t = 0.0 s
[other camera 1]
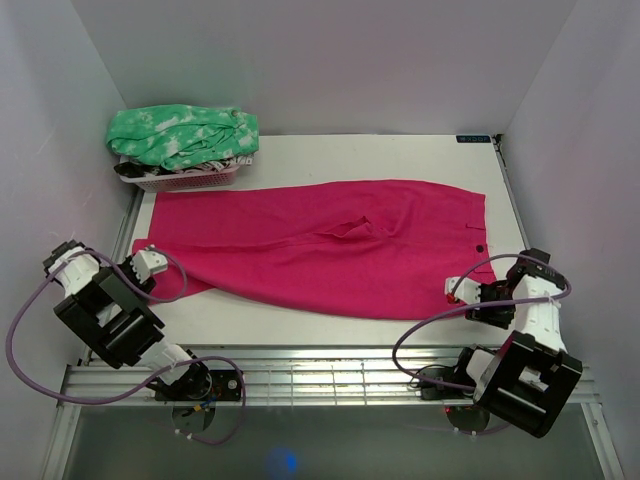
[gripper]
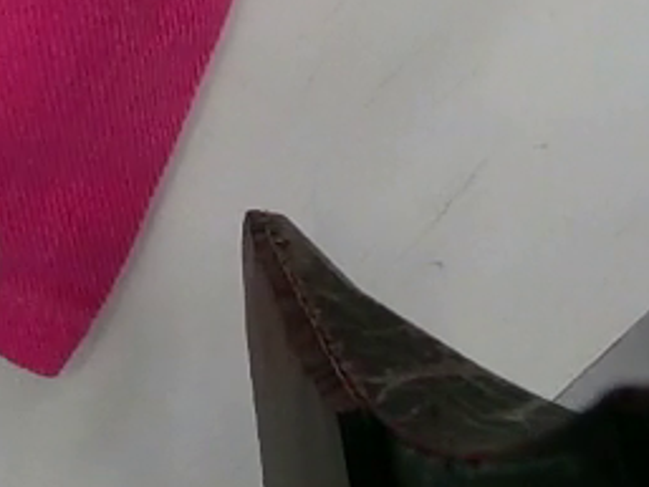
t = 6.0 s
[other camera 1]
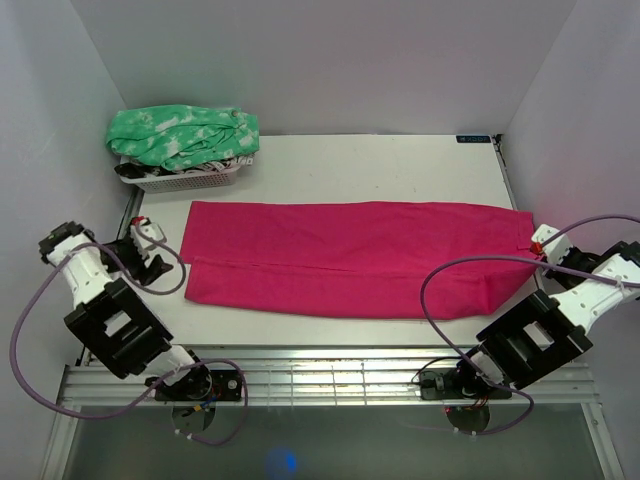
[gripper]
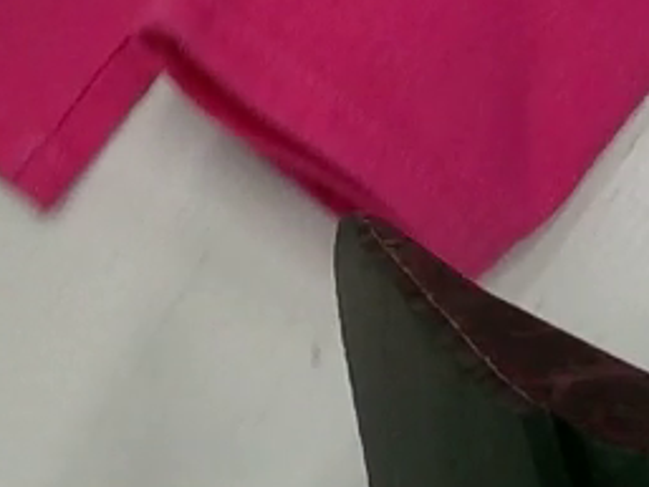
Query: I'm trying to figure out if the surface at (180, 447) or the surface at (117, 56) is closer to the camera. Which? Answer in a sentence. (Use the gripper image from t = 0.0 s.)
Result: Of the surface at (180, 447) and the surface at (117, 56), nearest the camera position is the surface at (117, 56).
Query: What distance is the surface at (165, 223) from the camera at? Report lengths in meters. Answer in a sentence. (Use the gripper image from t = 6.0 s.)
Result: From where the picture was taken, the surface at (165, 223) is about 0.293 m away.
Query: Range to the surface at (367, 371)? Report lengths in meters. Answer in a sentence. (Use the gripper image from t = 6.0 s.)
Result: The depth of the surface at (367, 371) is 0.134 m.
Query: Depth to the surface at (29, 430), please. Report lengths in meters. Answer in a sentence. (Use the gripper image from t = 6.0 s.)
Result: By my estimate, the surface at (29, 430) is 0.300 m from the camera.
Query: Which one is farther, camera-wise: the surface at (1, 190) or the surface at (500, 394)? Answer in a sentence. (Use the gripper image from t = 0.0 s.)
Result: Between the surface at (500, 394) and the surface at (1, 190), the one that lies farther from the camera is the surface at (1, 190).
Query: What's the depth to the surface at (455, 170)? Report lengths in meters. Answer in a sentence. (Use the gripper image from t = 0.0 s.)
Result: The surface at (455, 170) appears at a camera distance of 0.201 m.
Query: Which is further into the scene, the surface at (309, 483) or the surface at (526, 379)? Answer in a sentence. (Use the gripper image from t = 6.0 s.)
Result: For the surface at (309, 483) versus the surface at (526, 379), the deeper object is the surface at (309, 483).
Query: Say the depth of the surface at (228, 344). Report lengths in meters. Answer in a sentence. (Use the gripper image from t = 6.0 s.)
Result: The distance from the camera to the surface at (228, 344) is 0.294 m.
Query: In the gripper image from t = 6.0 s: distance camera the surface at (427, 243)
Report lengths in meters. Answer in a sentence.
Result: Measured from the camera, the surface at (427, 243) is 0.268 m away.
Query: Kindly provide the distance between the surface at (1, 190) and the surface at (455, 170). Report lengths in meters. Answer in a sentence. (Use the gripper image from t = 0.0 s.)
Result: The real-world distance between the surface at (1, 190) and the surface at (455, 170) is approximately 0.090 m.
